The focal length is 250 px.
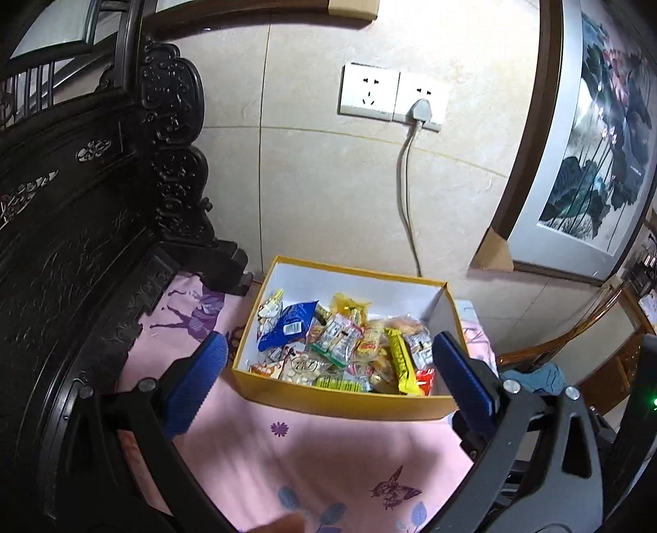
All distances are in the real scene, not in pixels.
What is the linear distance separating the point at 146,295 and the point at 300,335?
0.970 feet

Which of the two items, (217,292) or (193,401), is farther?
(217,292)

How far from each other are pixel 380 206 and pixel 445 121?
0.200 metres

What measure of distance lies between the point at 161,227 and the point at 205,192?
0.117 meters

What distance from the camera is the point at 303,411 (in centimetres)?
32.7

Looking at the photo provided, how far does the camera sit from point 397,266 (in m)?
0.537

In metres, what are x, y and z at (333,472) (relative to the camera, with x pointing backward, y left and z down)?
(-0.263, -0.008, 0.301)

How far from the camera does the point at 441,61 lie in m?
0.277

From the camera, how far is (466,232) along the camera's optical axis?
18.41 inches

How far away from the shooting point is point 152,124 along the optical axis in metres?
0.288

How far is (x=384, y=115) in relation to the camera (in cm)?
34.5

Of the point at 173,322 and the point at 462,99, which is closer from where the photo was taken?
the point at 462,99

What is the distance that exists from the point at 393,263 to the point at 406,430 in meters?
0.340

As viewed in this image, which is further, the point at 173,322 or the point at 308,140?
the point at 173,322

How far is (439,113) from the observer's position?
327 millimetres

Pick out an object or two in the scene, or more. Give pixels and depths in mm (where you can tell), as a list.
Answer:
- pink patterned cloth (311, 454): 283 mm
- framed painting (591, 144)
- blue packet (289, 324): 383 mm
- yellow cardboard box (345, 403): 280 mm
- long yellow bar (402, 360): 333 mm

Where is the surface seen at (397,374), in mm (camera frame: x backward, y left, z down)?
(-322, -98, 161)

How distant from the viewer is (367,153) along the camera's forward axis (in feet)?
1.292
